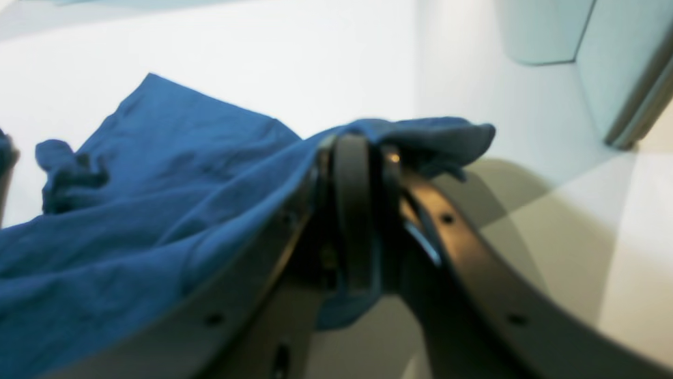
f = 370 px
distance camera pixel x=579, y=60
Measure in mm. 321 mm
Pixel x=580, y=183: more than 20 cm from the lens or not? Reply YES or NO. YES
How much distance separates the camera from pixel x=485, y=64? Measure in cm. 36.1 cm
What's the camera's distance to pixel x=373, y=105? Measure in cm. 36.7 cm
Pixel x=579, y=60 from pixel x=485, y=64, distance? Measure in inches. 3.3 in
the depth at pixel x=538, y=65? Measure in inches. 13.5 in
